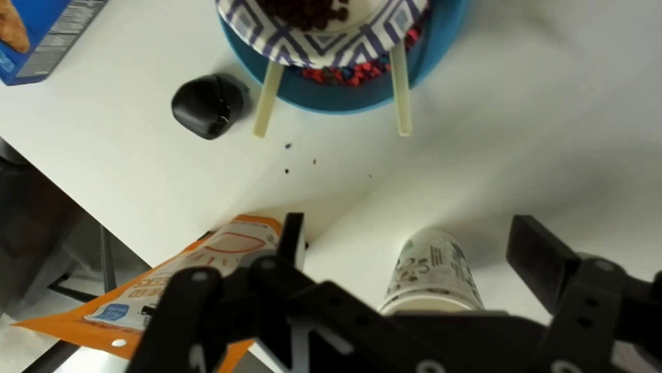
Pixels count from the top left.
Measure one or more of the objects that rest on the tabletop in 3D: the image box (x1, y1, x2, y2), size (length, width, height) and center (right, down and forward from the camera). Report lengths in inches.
- black plastic object: [171, 75, 244, 140]; [2.0, 1.9, 2.0]; [-4.1, -3.0, 13.7] in

